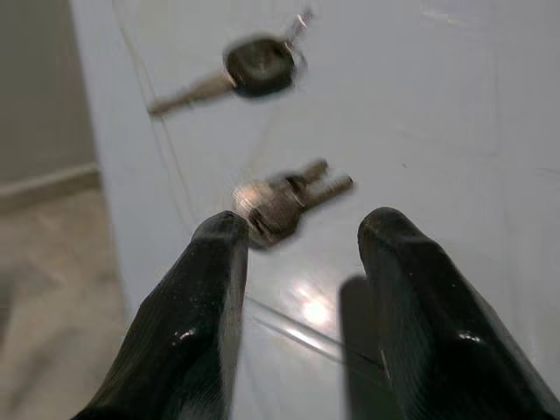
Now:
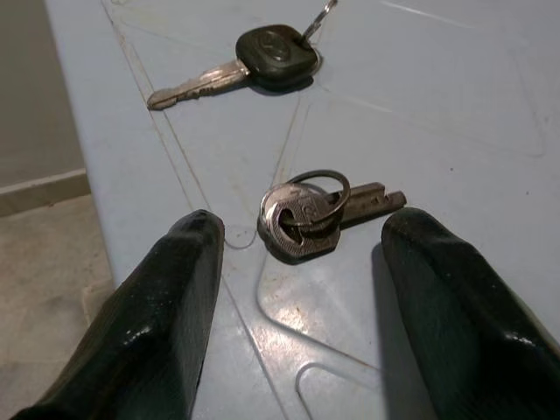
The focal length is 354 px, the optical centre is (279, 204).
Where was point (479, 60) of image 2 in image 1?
[459, 55]
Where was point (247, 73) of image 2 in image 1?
[232, 82]
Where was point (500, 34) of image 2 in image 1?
[488, 26]
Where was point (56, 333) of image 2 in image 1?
[105, 304]
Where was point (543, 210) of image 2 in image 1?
[483, 200]
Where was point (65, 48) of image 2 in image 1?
[87, 65]
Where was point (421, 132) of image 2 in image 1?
[384, 130]
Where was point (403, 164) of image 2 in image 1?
[361, 160]
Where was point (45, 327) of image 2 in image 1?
[96, 298]
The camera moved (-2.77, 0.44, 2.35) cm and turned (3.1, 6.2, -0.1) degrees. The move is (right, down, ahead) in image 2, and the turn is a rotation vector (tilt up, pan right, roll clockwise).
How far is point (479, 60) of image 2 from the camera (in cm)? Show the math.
Same point in image 1: (459, 55)
Lens distortion: small
With the camera's turn undone = (459, 55) rotated by (-3.1, -6.2, 0.1) degrees = (410, 84)
Shift in x = 410 - 479 = -69 px
Pixels from centre = 410 - 279 = 131 px
Depth = (focal length * move right - pixels from centre * move ahead) / shift = (354 * (-2.77) - 131 * 2.35) / (-69) = (-980.58 - 307.85) / (-69) = -1288.43 / (-69) = 18.7 cm
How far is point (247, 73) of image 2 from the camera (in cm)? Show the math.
Same point in image 1: (232, 82)
Lens distortion: small
With the camera's turn undone = (232, 82) rotated by (-3.1, -6.2, 0.1) degrees = (194, 101)
Shift in x = 194 - 247 = -53 px
Pixels from centre = 194 - 279 = -85 px
Depth = (focal length * move right - pixels from centre * move ahead) / shift = (354 * (-2.77) - (-85) * 2.35) / (-53) = (-980.58 - (-199.75)) / (-53) = -780.83 / (-53) = 14.7 cm
